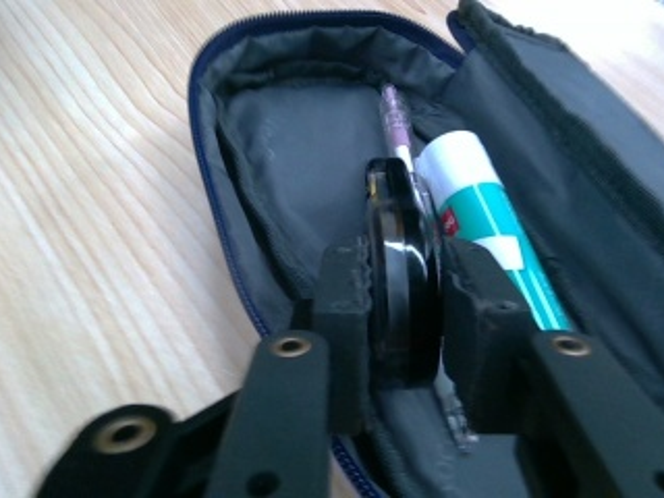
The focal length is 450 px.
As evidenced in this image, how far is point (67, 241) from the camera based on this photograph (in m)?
0.163

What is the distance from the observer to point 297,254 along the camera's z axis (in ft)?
0.522

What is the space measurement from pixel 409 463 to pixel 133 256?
0.373 ft

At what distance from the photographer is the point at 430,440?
0.123 metres

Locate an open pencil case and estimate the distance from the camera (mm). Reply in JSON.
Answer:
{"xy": [270, 133], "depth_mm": 183}

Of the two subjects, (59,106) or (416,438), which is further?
(59,106)

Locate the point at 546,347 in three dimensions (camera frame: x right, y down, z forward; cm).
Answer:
(3.3, 1.5, 6.7)

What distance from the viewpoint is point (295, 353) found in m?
0.069

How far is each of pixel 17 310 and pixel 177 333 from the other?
0.049 metres

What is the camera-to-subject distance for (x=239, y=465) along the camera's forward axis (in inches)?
1.96

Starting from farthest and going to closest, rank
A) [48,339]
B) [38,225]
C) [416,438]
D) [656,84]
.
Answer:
[656,84] → [38,225] → [48,339] → [416,438]

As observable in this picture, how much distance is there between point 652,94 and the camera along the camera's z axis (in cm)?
25.2

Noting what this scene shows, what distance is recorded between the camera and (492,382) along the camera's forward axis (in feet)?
0.241

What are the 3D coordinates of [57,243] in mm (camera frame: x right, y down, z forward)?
(-94, -2, 162)

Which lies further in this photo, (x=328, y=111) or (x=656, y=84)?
(x=656, y=84)

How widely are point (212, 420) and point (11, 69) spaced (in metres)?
0.210

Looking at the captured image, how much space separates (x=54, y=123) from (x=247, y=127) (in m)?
0.079

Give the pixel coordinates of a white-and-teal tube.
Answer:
(488, 223)

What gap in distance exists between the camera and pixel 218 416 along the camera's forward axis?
66mm
